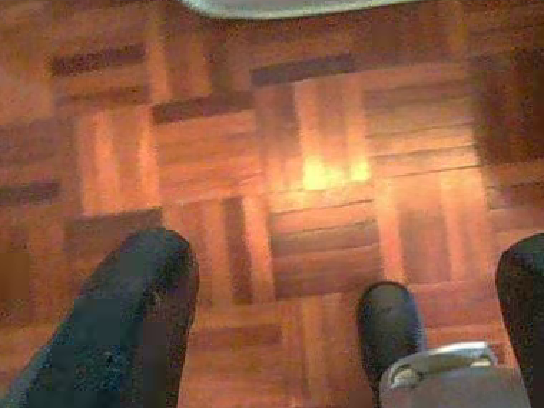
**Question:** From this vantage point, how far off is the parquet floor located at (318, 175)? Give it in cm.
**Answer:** 67cm

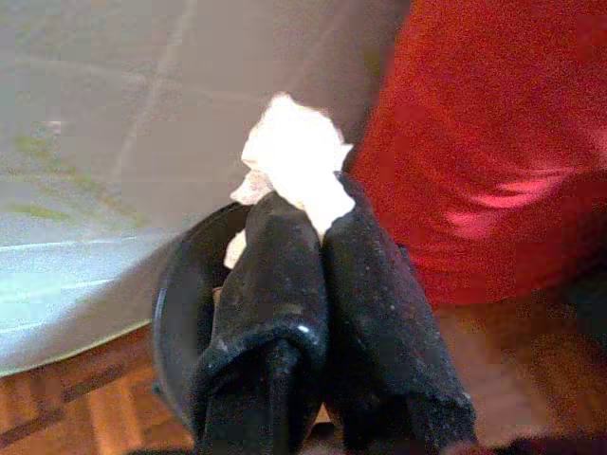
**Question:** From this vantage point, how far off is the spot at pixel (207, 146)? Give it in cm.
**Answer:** 29cm

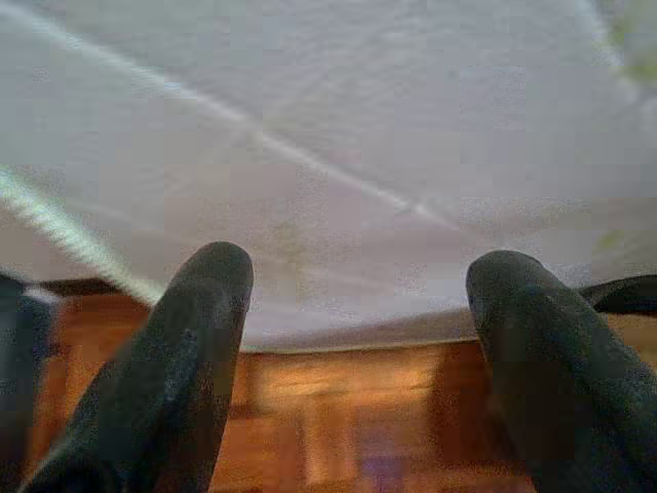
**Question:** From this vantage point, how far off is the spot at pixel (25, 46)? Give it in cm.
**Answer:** 16cm

